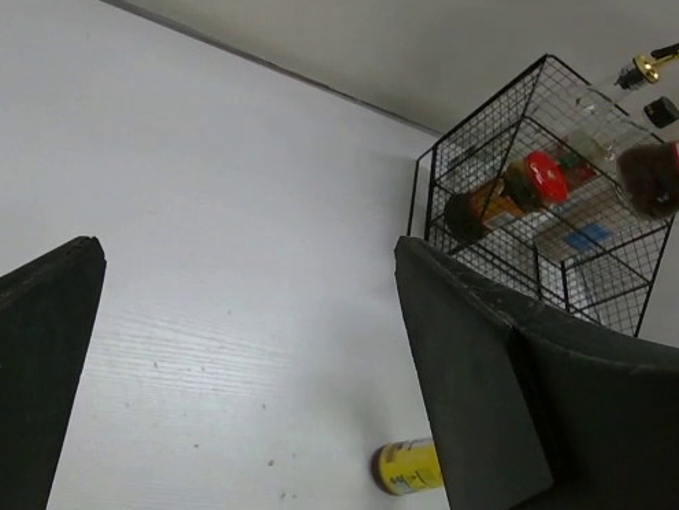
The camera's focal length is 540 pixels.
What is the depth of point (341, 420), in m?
0.514
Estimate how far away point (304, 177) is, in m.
0.659
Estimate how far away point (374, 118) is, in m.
0.792
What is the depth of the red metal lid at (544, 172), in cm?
59.9
